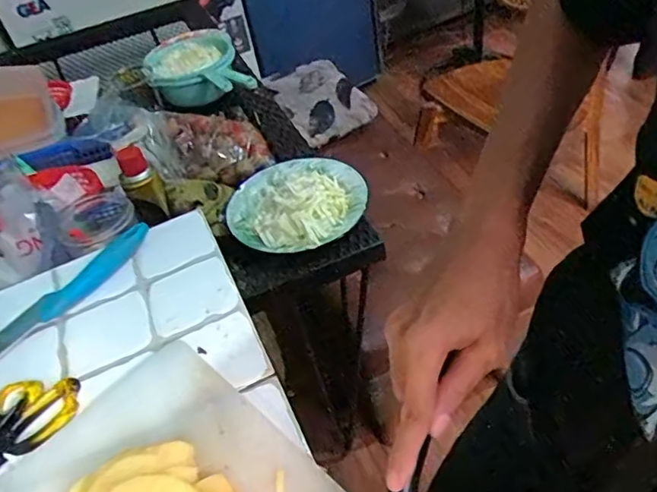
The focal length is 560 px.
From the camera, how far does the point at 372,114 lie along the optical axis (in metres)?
1.601

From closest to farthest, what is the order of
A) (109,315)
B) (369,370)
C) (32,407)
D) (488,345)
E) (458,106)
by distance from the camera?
(488,345)
(32,407)
(109,315)
(369,370)
(458,106)

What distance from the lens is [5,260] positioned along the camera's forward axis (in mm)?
669

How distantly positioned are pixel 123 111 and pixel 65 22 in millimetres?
786

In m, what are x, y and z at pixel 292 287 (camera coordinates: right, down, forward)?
(-0.051, 0.059, 0.797)

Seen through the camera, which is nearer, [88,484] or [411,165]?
[88,484]

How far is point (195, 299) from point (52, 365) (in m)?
0.135

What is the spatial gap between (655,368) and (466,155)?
4.850 ft

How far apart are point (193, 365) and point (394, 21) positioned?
8.213 ft

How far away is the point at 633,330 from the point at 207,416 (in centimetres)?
30.7

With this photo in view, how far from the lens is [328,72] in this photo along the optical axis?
1678mm

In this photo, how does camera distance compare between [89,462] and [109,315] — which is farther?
[109,315]

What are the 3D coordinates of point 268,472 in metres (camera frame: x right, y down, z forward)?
(-0.043, 0.161, 0.397)

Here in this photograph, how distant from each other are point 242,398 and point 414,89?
2.302m

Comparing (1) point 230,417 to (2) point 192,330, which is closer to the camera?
(1) point 230,417

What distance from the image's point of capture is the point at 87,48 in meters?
1.360

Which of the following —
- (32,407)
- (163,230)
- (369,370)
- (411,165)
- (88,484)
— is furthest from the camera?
(411,165)

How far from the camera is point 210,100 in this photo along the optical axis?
1.101 m

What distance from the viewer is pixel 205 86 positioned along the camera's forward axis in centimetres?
107.1

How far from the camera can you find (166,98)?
1045 millimetres

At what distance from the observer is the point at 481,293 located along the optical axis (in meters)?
0.331

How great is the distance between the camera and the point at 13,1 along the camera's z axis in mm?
1340

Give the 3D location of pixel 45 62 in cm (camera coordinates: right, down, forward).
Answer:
(-66.2, -42.9, 131.3)
